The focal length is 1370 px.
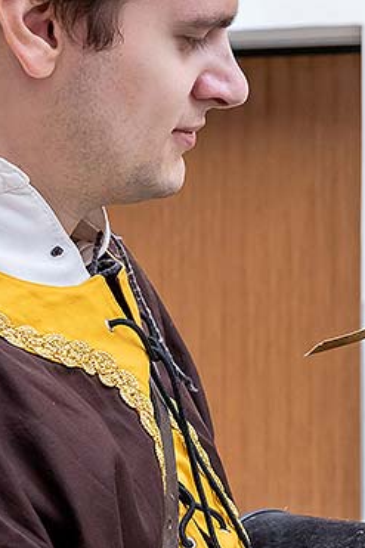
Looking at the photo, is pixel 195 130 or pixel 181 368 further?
pixel 181 368

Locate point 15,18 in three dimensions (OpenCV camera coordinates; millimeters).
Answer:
(-127, -195, 1069)

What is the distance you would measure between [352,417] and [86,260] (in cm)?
429

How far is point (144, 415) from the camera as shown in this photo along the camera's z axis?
116 centimetres

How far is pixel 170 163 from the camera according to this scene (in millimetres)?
1161

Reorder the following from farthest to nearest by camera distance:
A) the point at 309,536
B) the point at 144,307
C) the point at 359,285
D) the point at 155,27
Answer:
the point at 359,285 > the point at 309,536 > the point at 144,307 > the point at 155,27

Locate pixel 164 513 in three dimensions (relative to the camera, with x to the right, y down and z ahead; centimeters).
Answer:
(-2, 20, 115)

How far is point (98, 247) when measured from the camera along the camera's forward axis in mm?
1321

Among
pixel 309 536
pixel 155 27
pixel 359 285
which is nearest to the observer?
pixel 155 27

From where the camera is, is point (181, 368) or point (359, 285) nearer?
point (181, 368)

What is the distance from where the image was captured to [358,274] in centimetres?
545

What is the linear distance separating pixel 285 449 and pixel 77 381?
464 cm

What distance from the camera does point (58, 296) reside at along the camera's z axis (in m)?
1.13

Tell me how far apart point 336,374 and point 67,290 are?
4447 millimetres

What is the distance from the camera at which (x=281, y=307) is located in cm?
563

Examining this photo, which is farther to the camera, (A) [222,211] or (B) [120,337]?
(A) [222,211]

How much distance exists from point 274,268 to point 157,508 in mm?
4563

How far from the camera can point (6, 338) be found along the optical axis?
40.5 inches

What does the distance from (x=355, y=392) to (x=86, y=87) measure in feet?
14.7

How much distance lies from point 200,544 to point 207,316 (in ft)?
14.9

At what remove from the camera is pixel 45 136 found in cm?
111

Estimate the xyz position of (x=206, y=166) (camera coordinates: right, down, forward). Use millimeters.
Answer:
(100, -448, 5735)

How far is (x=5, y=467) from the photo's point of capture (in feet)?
3.09
